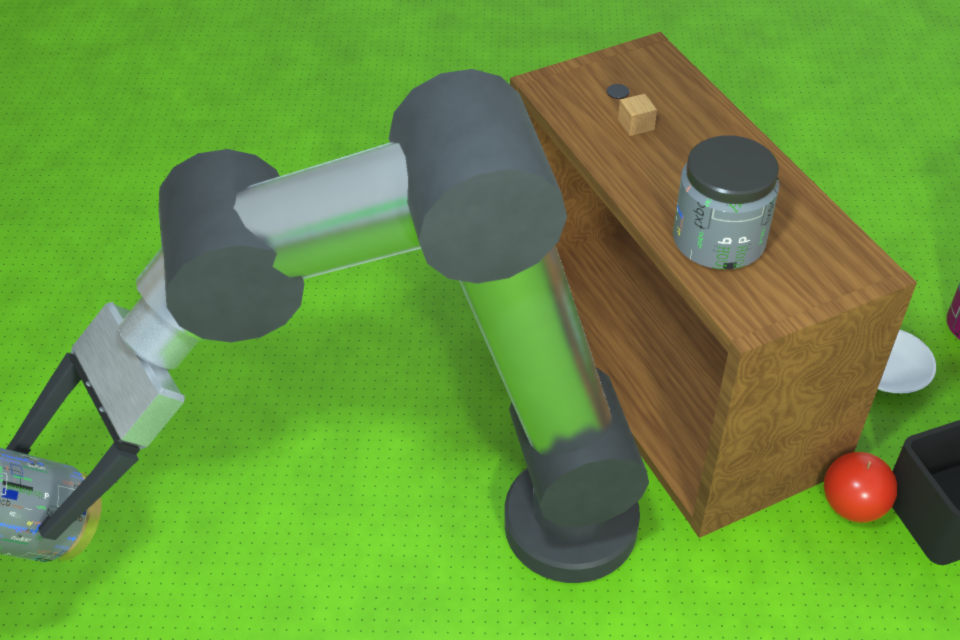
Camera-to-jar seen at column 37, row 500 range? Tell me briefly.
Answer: Around 101 centimetres.
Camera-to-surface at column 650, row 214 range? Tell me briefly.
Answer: Around 117 centimetres.
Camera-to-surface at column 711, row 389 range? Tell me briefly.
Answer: Around 139 centimetres.
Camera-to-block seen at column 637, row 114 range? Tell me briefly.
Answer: Around 124 centimetres.
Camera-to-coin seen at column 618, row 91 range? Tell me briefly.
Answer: Around 130 centimetres.
